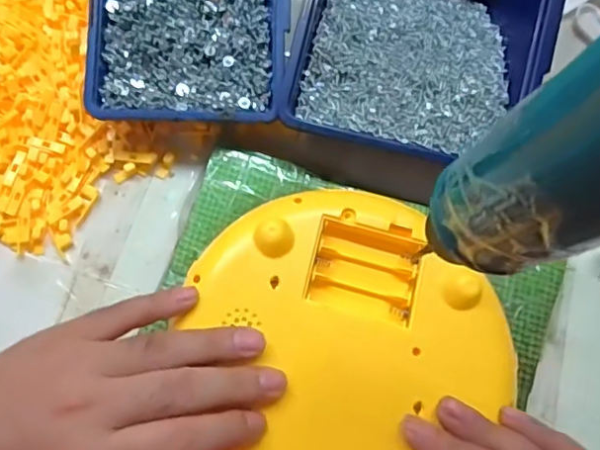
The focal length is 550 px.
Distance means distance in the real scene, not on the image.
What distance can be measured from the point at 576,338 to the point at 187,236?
245mm

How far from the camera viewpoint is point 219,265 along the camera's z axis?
0.30 meters

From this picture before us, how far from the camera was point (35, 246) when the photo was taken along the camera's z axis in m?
0.34

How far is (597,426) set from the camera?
0.35 meters

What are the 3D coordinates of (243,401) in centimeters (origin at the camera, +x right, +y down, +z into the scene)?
(-2.8, 8.2, 26.5)

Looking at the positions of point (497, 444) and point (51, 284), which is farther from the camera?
point (51, 284)

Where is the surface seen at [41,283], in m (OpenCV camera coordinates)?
(-0.166, 0.037, 0.339)

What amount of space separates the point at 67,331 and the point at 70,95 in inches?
6.43

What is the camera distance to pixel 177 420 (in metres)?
0.25

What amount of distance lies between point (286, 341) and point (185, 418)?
6.7cm

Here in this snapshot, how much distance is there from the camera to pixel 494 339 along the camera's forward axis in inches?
12.04

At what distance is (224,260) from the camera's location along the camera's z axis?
299 millimetres

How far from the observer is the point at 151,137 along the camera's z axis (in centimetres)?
35.7

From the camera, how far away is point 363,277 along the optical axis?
31.5 cm

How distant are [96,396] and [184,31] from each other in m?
0.22

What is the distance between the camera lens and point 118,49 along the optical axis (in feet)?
1.07

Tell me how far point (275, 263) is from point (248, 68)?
4.87 inches

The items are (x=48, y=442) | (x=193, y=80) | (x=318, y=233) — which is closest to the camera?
(x=48, y=442)

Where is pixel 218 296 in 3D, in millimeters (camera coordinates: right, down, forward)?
(-44, 37, 293)

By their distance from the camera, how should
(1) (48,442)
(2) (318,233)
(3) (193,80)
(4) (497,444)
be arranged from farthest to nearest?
1. (3) (193,80)
2. (2) (318,233)
3. (4) (497,444)
4. (1) (48,442)

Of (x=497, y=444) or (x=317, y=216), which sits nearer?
(x=497, y=444)

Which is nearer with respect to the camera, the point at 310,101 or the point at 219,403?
the point at 219,403

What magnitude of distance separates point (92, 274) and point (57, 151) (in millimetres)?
83
